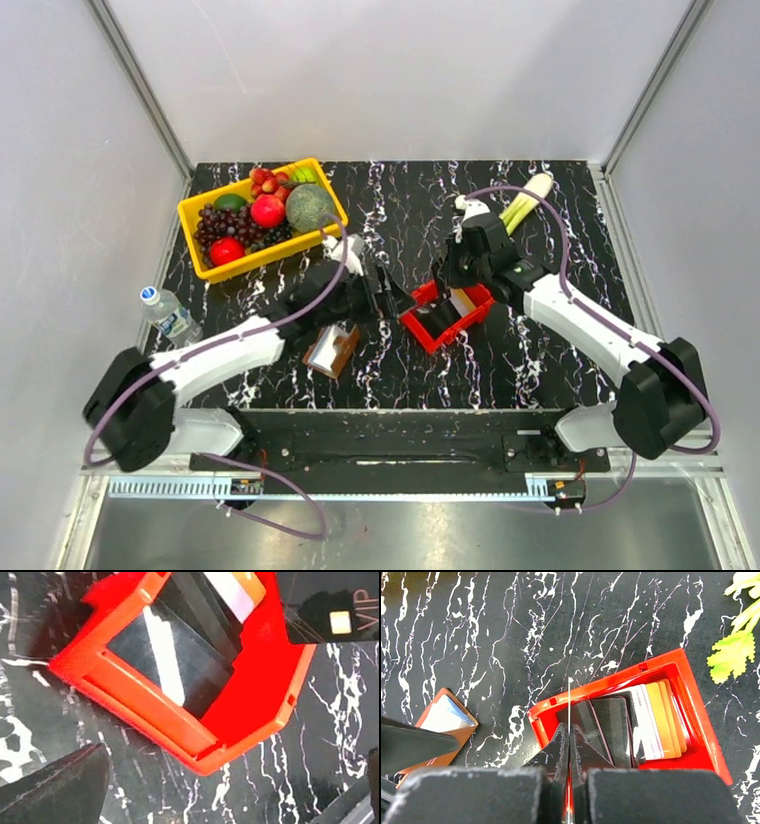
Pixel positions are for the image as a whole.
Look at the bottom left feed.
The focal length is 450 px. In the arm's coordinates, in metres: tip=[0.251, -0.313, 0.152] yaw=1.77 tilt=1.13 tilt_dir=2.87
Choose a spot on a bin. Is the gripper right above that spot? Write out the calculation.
Bin: at (170, 728)
Going straight down, the gripper lands at: (59, 742)
Gap right in the picture ≈ 0.051 m
Gap up in the picture ≈ 0.008 m
Picture right, in the arm's axes = (cos(yaw), sin(yaw)) = (cos(1.77), sin(1.77)) = (-0.198, 0.980)
Picture up, in the arm's axes = (-sin(yaw), cos(yaw)) = (-0.980, -0.198)
Move = gap right × picture right + gap up × picture up = 0.051 × (-0.198, 0.980) + 0.008 × (-0.980, -0.198) = (-0.018, 0.048) m
Goal = tip + move = (0.251, -0.313) + (-0.018, 0.048) = (0.233, -0.265) m
Length of the move = √((-0.018)² + 0.048²) = 0.051 m
Lined up (within 0.02 m)? 0.051 ≥ 0.02, so no
